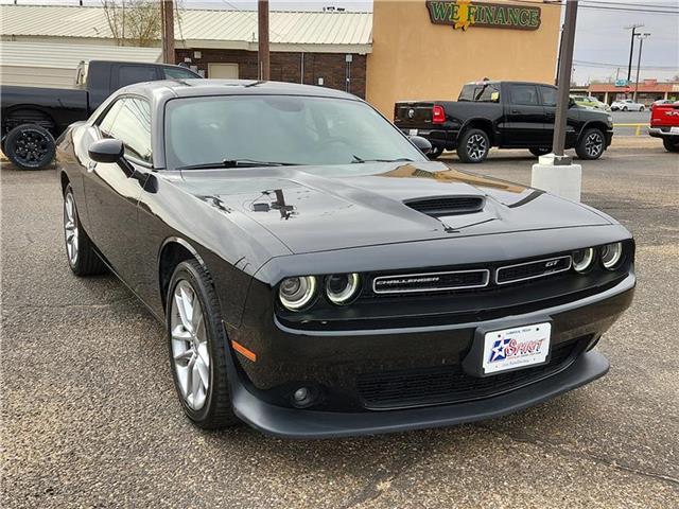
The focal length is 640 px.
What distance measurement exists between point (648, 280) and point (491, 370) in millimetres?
3442

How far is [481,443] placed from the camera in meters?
2.60

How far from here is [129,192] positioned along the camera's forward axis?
336cm

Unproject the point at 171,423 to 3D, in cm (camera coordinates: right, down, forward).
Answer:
(-71, 72, 273)

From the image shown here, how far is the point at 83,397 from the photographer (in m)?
2.96

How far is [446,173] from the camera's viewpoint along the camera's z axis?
3477 mm

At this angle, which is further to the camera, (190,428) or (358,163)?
(358,163)

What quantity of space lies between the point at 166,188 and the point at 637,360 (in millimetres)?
2648

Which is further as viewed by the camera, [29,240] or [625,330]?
[29,240]

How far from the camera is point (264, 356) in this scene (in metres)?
2.16

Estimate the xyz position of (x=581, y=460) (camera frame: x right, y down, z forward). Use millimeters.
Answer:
(944, 803, 2504)

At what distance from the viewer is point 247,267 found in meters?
2.17

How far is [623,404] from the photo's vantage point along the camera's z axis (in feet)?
9.80

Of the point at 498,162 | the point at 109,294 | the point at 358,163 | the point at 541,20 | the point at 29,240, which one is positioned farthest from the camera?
the point at 541,20

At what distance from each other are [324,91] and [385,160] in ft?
2.48

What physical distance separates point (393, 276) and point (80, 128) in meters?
3.78

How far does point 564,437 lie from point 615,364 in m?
0.97

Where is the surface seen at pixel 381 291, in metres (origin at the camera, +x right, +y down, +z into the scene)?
(0.14, 0.13, 2.20)

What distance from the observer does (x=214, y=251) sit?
2375 millimetres

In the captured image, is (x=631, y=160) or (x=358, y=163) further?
(x=631, y=160)

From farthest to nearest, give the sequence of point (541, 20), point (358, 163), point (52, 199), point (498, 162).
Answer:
point (541, 20) → point (498, 162) → point (52, 199) → point (358, 163)

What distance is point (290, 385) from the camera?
222 cm

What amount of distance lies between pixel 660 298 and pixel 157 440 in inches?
147
